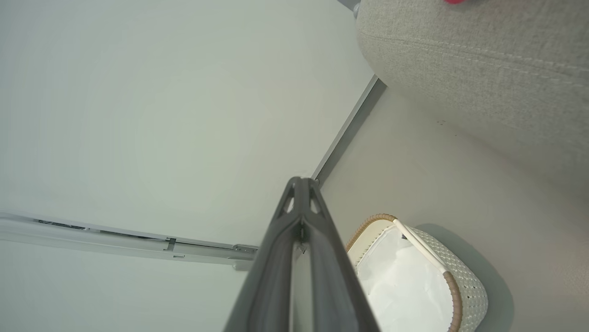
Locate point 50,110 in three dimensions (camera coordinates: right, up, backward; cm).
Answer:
(-63.0, 14.1, -55.6)

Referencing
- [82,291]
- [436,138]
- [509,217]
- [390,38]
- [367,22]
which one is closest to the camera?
[390,38]

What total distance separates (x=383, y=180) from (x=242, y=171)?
1.500ft

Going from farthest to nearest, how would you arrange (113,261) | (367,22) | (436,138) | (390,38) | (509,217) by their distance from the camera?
1. (113,261)
2. (436,138)
3. (509,217)
4. (367,22)
5. (390,38)

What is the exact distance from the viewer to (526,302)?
320 mm

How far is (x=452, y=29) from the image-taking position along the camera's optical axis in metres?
0.19

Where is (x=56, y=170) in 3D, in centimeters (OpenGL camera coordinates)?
(-70.9, -1.6, -64.7)

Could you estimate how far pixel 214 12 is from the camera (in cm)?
52.7

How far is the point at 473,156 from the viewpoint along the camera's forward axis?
0.45 metres

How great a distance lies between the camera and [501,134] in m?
0.20

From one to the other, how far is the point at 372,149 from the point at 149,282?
810 mm

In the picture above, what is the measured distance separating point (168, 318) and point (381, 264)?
2.007 ft

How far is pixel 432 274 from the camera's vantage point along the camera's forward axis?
405mm

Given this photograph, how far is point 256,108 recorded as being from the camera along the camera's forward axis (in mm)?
673

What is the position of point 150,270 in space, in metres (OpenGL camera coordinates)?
(-0.462, -0.340, -0.716)

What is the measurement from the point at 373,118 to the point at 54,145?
95.5cm

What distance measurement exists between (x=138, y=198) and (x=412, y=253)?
0.83 m

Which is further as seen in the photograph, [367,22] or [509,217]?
[509,217]

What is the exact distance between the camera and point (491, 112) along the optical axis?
0.618 ft

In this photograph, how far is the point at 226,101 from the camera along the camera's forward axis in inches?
25.42

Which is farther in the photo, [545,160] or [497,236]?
[497,236]

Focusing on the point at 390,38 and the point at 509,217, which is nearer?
the point at 390,38

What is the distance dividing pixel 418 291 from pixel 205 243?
80.2cm
